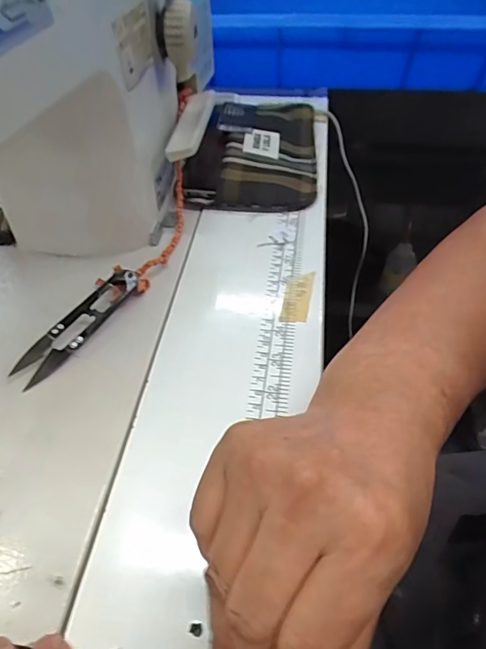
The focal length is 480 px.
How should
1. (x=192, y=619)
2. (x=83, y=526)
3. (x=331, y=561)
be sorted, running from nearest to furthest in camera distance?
1. (x=331, y=561)
2. (x=192, y=619)
3. (x=83, y=526)

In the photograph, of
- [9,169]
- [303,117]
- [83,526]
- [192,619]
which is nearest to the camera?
[192,619]

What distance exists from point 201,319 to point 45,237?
0.478 feet

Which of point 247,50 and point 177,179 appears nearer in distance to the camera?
point 177,179

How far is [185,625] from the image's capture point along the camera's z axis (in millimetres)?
205

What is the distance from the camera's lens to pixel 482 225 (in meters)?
0.311

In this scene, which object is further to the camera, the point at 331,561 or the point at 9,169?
the point at 9,169

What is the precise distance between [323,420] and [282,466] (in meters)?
0.041

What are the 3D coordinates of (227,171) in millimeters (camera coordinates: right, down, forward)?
(-14, -138, 435)

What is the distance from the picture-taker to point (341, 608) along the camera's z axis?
148 millimetres

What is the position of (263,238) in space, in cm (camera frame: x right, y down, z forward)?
(1.7, -7.0, 39.2)

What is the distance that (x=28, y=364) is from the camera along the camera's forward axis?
0.298 metres

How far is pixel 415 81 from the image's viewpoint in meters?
0.637

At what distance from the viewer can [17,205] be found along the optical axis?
1.160ft

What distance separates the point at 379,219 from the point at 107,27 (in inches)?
46.36

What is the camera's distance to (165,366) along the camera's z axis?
0.301m

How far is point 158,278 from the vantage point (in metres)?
0.357

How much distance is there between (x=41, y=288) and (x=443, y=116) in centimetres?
62.4

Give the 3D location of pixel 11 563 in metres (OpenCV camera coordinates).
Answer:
(-0.108, 0.111, 0.223)

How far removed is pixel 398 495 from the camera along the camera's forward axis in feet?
0.537

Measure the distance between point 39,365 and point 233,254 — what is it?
162mm

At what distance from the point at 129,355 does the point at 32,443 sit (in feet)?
0.257
